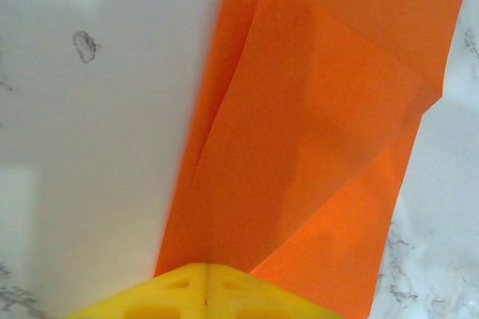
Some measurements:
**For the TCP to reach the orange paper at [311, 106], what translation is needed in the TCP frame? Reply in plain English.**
1.1 in to the right, 1.5 in up and 1.0 in forward, relative to the hand.

